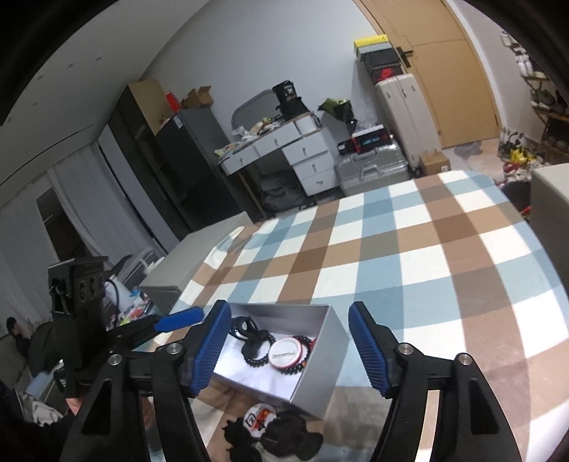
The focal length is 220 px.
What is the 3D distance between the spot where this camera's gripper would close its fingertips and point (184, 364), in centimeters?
7.6

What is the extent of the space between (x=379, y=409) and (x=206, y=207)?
7.805 feet

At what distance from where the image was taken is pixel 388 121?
1430 mm

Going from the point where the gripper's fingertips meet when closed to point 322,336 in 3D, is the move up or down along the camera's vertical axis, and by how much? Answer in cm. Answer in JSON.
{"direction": "down", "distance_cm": 3.9}

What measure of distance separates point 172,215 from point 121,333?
2.812 metres

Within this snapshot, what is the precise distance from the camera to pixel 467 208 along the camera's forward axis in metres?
0.272

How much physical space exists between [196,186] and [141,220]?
142.7 centimetres

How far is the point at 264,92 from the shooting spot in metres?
1.687

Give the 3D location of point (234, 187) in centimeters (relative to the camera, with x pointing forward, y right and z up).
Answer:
(206.0, -54.8, 58.2)

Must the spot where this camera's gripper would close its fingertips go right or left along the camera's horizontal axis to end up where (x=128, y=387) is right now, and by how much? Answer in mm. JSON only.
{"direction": "left", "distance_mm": 62}

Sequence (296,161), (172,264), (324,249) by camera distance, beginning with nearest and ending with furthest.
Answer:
(324,249) < (172,264) < (296,161)

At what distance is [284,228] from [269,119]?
1.494 m

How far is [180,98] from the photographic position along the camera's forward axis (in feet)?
6.422

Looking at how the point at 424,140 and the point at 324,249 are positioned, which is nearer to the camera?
the point at 324,249

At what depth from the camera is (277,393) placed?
20.0cm

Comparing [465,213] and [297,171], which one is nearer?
[465,213]

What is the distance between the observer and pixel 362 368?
0.604 ft

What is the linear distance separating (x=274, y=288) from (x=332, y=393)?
0.730 feet

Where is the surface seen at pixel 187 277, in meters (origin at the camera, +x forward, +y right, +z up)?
(0.519, -0.266, -0.079)

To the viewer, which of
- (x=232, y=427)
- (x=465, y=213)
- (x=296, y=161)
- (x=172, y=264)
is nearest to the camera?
(x=232, y=427)

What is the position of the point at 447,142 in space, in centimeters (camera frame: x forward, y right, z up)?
(148.3, 147.2, 97.4)

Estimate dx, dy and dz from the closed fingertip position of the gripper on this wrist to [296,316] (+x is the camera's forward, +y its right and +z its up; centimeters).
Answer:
(9.9, 0.6, -3.9)

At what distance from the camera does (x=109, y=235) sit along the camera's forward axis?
2.534m

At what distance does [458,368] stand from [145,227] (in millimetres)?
3576

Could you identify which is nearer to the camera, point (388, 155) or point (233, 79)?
point (388, 155)

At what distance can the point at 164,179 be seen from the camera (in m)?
2.268

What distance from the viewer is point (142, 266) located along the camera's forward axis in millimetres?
1482
